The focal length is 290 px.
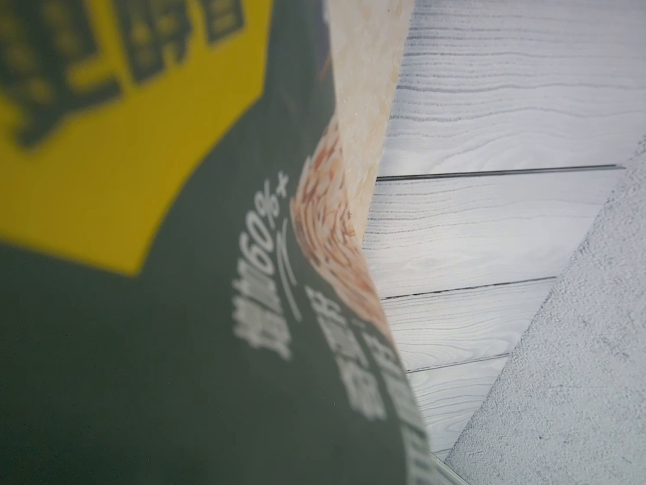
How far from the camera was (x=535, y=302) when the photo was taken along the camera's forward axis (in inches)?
17.84

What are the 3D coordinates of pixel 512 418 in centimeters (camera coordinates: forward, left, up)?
(47.1, -28.5, -25.1)

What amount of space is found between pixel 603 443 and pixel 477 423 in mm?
142

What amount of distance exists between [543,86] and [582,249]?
0.644ft

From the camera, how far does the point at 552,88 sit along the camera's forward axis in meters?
0.355

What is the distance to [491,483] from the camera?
0.486m

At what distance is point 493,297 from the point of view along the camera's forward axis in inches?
17.84

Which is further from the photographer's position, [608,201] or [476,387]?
[476,387]

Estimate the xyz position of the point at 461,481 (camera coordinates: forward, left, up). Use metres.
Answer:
(0.493, -0.225, -0.368)

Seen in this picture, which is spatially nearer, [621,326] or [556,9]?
[556,9]

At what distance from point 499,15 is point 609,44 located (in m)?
0.103

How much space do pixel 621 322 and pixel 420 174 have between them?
290 mm

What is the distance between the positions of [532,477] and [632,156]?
1.390 ft

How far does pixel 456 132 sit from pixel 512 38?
92 mm

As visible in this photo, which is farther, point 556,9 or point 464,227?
point 464,227

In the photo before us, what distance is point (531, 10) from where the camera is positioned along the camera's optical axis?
0.336 metres

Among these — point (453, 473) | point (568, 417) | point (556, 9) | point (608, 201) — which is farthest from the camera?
point (453, 473)

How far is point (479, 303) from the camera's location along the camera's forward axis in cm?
46.1

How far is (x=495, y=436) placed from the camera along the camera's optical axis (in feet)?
1.584

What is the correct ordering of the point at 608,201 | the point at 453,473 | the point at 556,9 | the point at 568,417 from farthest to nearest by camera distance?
the point at 453,473 > the point at 568,417 > the point at 608,201 > the point at 556,9

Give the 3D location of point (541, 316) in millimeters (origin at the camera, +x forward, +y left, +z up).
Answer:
(446, -302, -98)

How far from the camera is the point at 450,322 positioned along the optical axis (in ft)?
1.582

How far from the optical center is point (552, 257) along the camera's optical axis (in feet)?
1.390
